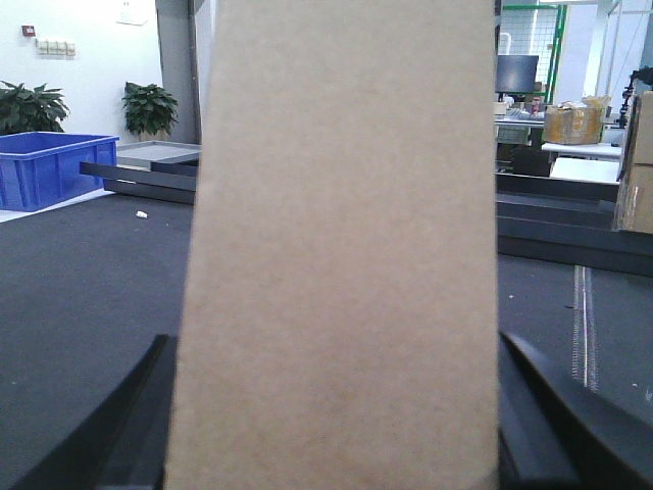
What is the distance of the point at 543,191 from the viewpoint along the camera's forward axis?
142.9cm

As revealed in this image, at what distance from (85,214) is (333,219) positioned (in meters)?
1.318

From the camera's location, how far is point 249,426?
0.269 ft

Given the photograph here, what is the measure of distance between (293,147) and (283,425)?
4.7 cm

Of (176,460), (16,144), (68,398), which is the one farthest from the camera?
(16,144)

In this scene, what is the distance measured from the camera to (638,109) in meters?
0.887

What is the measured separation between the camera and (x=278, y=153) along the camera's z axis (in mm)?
88

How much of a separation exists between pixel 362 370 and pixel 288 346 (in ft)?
0.042

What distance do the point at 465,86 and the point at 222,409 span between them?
0.228ft

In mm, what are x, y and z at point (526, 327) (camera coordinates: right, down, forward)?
(303, 150, 759)

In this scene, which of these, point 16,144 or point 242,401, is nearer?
point 242,401

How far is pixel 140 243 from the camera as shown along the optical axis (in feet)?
3.508

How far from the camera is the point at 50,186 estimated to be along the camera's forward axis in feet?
4.141

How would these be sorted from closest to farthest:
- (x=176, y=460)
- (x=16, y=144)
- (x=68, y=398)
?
(x=176, y=460) → (x=68, y=398) → (x=16, y=144)

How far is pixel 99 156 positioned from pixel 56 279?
596 mm

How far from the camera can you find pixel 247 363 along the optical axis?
84mm

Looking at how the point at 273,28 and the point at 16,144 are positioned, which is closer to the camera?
the point at 273,28

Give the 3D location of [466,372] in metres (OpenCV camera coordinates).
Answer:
(0.023, 0.024, 0.083)

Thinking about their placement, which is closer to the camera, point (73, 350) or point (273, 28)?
point (273, 28)

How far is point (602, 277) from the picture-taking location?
0.921 metres

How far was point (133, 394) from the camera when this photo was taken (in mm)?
91

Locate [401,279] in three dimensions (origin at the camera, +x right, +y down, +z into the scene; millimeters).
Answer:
(13, 9, 85)
